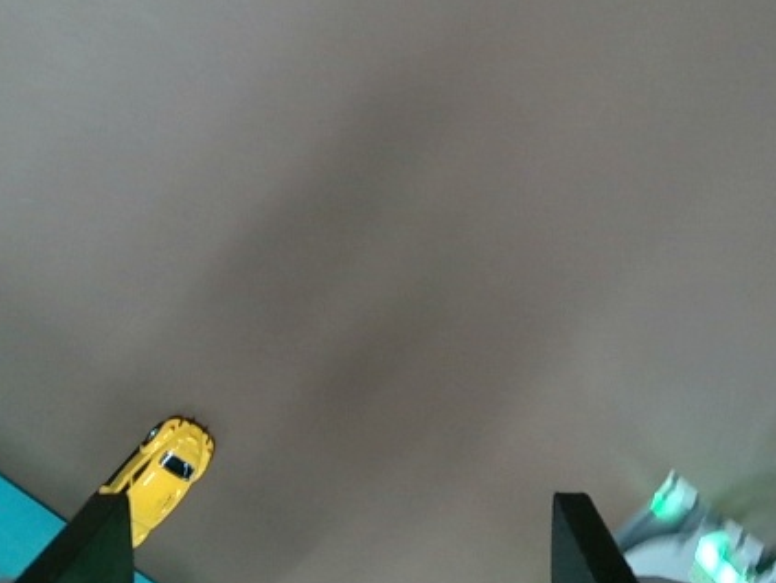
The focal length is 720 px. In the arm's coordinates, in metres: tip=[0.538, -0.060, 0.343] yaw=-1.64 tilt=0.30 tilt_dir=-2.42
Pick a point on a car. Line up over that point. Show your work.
Car: pixel (171, 458)
Where the gripper would land: (262, 183)
Gap right in the image: about -0.077 m
Gap up in the image: about -0.185 m
Image right, in the arm's axes = (cos(yaw), sin(yaw)) = (cos(-1.64), sin(-1.64)) = (-0.069, -0.998)
Image up, in the arm's axes = (-sin(yaw), cos(yaw)) = (0.998, -0.069)
Move = gap right * image right + gap up * image up = -0.077 * (-0.069, -0.998) + (-0.185) * (0.998, -0.069) = (-0.179, 0.090) m
New position = tip + move = (0.538, -0.060) + (-0.179, 0.090) = (0.359, 0.030) m
Distance to move = sqrt((-0.179)^2 + 0.090^2) = 0.200 m
Lined up before moving (within 0.02 m)? 0.200 >= 0.02, so no
